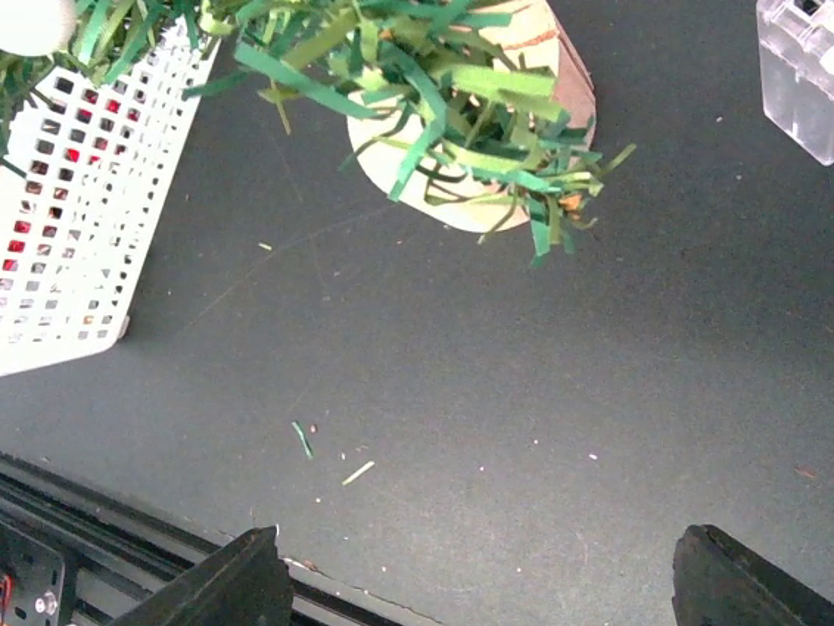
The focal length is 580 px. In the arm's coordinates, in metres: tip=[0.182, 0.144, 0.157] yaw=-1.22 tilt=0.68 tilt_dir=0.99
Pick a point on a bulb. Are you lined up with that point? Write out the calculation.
Bulb: pixel (37, 28)
Going straight down, the gripper lands at: (644, 463)
Offset right in the picture ≈ -0.055 m
Offset up in the picture ≈ 0.083 m
Picture right, in the arm's axes = (cos(yaw), sin(yaw)) = (cos(-1.22), sin(-1.22)) = (0.344, -0.939)
Picture up, in the arm's axes = (-sin(yaw), cos(yaw)) = (0.939, 0.344)
Move = offset right × picture right + offset up × picture up = -0.055 × (0.344, -0.939) + 0.083 × (0.939, 0.344) = (0.059, 0.080) m
New position = tip + move = (0.182, 0.144) + (0.059, 0.080) = (0.241, 0.224) m
Length of the move = √(0.059² + 0.080²) = 0.099 m
Lined up (within 0.02 m)? 0.099 ≥ 0.02, so no
